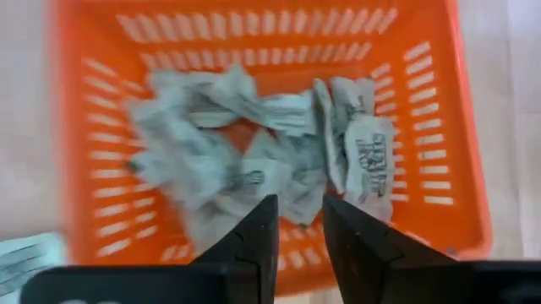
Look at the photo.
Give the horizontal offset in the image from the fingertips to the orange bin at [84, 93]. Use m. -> Left by 0.077 meters
